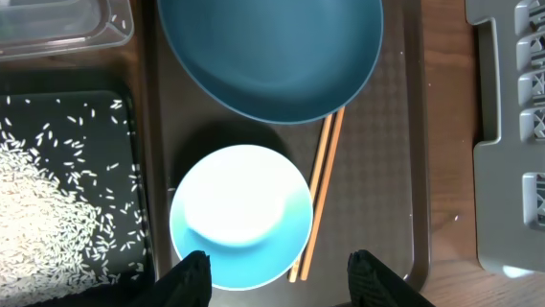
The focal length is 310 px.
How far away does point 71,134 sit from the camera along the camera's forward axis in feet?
0.847

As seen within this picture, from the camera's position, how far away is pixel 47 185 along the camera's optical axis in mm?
252

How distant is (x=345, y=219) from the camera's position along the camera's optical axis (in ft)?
1.108

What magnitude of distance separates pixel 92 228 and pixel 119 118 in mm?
96

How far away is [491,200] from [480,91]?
5.56 inches

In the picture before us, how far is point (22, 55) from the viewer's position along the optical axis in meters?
0.247

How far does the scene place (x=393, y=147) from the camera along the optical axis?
1.164ft

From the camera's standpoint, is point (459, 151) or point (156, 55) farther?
point (459, 151)

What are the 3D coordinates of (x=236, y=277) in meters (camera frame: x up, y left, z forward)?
(-0.107, 0.031, 0.267)

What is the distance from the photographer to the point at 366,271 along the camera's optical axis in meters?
0.079

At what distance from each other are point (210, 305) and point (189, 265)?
0.245m

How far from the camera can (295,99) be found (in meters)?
0.304

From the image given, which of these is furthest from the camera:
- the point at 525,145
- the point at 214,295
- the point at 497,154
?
the point at 497,154

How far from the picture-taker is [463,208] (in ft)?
1.283

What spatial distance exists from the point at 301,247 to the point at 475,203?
27.0 centimetres

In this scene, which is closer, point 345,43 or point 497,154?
point 345,43

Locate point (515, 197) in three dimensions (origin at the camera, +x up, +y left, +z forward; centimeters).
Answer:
(-5.0, -28.0, 35.0)

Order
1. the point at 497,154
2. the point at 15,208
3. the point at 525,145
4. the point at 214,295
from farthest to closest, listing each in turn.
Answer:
the point at 497,154
the point at 525,145
the point at 214,295
the point at 15,208

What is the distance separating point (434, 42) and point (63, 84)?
396 mm

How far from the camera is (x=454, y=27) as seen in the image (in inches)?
15.18

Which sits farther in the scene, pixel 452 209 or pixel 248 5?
pixel 452 209

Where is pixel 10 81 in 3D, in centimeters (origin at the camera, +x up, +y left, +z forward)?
(5.7, 20.5, 24.4)

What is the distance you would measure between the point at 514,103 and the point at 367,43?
0.640 ft
